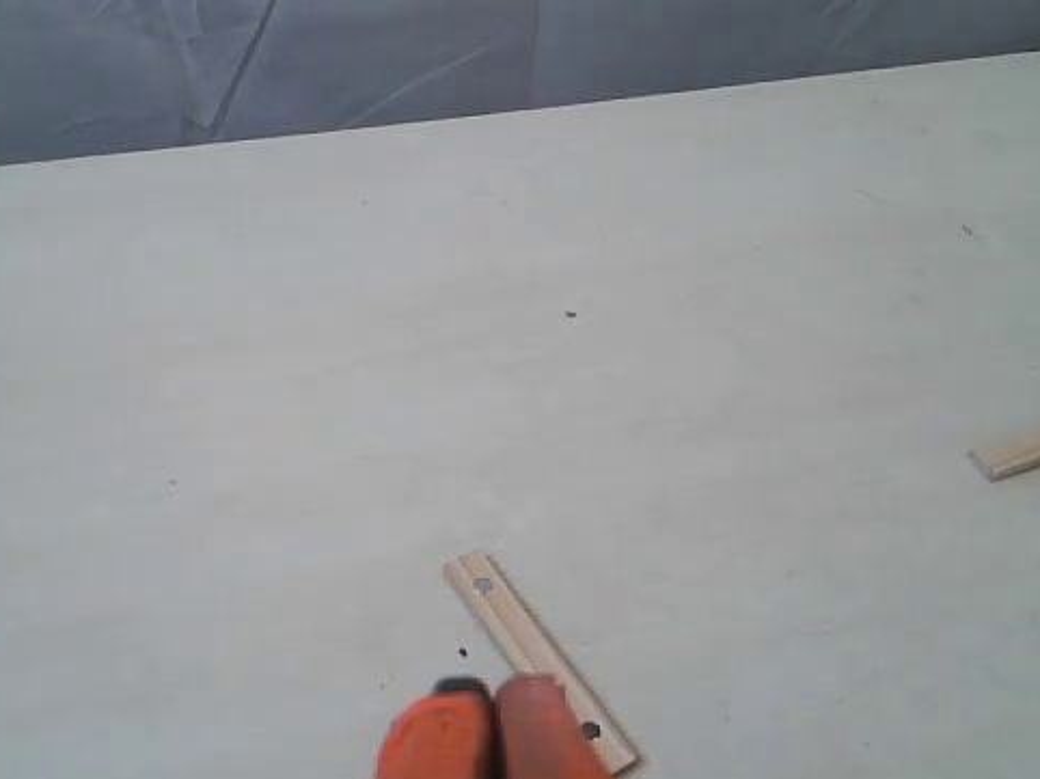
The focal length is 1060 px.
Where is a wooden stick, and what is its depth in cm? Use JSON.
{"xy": [521, 637], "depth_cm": 43.0}
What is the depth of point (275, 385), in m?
0.51
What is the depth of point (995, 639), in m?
0.45
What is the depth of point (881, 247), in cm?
62.7
